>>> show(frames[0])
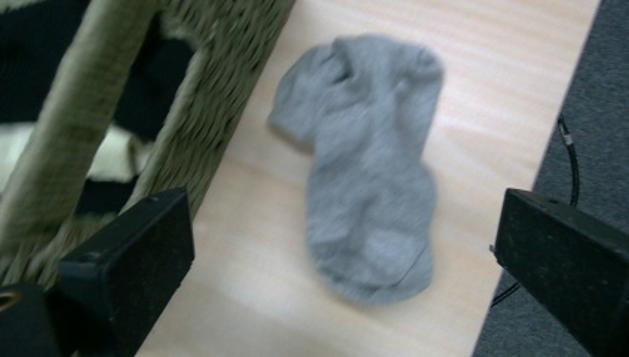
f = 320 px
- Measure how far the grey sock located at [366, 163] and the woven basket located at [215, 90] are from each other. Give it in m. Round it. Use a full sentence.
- The grey sock located at [366, 163] and the woven basket located at [215, 90] are 0.10 meters apart.
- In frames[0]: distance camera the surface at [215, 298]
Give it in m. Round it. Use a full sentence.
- In camera coordinates, the surface at [215, 298] has a depth of 0.20 meters.
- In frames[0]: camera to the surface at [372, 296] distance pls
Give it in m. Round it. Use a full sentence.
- The picture puts the surface at [372, 296] at a depth of 0.19 meters.
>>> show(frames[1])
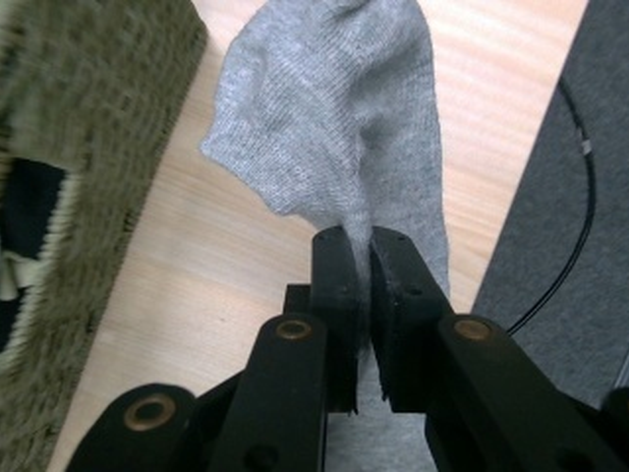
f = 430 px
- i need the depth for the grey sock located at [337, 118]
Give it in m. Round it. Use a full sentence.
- In camera coordinates, the grey sock located at [337, 118] has a depth of 0.10 meters.
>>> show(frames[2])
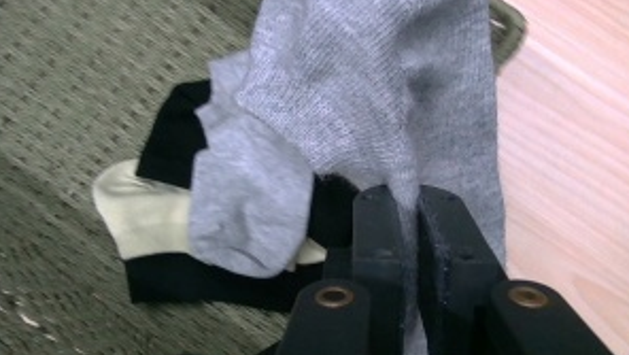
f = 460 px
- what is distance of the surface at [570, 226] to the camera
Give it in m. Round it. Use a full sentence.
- The distance from the camera to the surface at [570, 226] is 0.29 meters.
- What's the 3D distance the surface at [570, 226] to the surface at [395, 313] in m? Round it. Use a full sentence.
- Measured in 3D, the distance from the surface at [570, 226] to the surface at [395, 313] is 0.27 meters.
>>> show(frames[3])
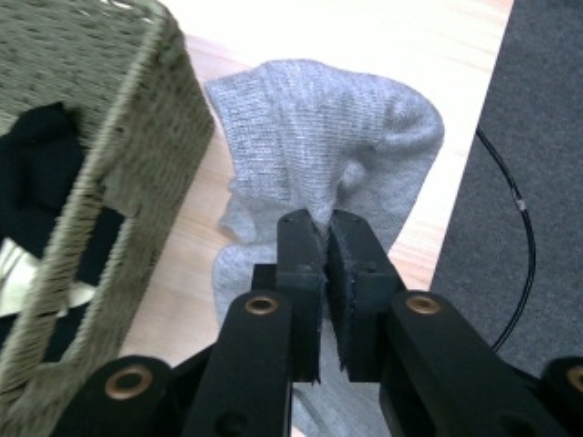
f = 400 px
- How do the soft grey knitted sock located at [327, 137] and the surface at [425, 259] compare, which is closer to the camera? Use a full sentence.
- Looking at the soft grey knitted sock located at [327, 137] and the surface at [425, 259], the camera sits closer to the soft grey knitted sock located at [327, 137].
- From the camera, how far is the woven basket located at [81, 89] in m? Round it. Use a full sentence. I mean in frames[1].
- Along the camera's viewing axis, the woven basket located at [81, 89] is 0.14 meters out.
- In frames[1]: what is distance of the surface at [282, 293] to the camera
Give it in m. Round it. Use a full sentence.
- The camera is separated from the surface at [282, 293] by 0.23 meters.
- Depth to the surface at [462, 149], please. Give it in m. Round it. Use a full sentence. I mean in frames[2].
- The picture puts the surface at [462, 149] at a depth of 0.14 meters.
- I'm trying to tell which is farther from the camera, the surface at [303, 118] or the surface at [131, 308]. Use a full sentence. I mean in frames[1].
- Given the surface at [303, 118] and the surface at [131, 308], the farther one from the lens is the surface at [131, 308].
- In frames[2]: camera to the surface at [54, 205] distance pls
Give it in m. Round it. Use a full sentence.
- The distance between the lens and the surface at [54, 205] is 0.34 meters.
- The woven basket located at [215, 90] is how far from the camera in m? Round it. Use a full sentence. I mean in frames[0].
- Seen from the camera, the woven basket located at [215, 90] lies at a depth of 0.16 meters.
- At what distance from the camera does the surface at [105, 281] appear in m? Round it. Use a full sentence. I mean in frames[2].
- The distance from the camera to the surface at [105, 281] is 0.32 meters.
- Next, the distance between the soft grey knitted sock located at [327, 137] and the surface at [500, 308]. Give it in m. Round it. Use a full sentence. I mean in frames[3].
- The soft grey knitted sock located at [327, 137] and the surface at [500, 308] sit about 0.95 meters from each other.
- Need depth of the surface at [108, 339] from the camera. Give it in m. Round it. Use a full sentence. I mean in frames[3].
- The picture puts the surface at [108, 339] at a depth of 0.24 meters.
